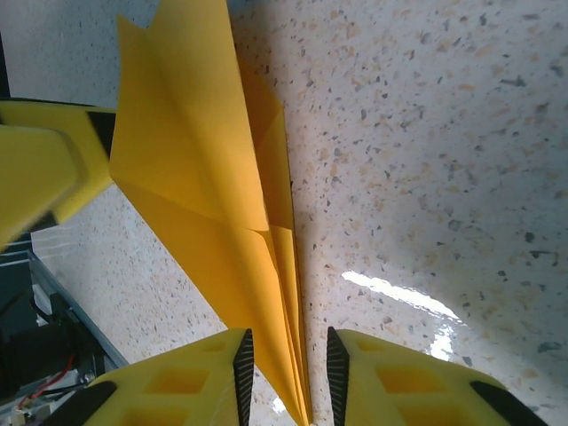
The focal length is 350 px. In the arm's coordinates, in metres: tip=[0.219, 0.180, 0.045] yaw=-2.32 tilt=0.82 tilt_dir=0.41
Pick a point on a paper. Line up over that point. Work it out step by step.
Paper: pixel (200, 157)
Going straight down, the gripper lands at: (371, 301)
Error right in the picture ≈ -0.073 m
Error up in the picture ≈ 0.051 m
Picture right, in the arm's axes = (cos(yaw), sin(yaw)) = (cos(-2.32), sin(-2.32)) = (-0.681, -0.732)
Picture up, in the arm's axes = (-sin(yaw), cos(yaw)) = (0.732, -0.681)
Move = error right * picture right + error up * picture up = -0.073 * (-0.681, -0.732) + 0.051 * (0.732, -0.681) = (0.087, 0.019) m
New position = tip + move = (0.219, 0.180) + (0.087, 0.019) = (0.306, 0.199) m
Length of the move = sqrt(0.087^2 + 0.019^2) = 0.089 m
Already lined up (within 0.02 m)? 0.089 >= 0.02, so no
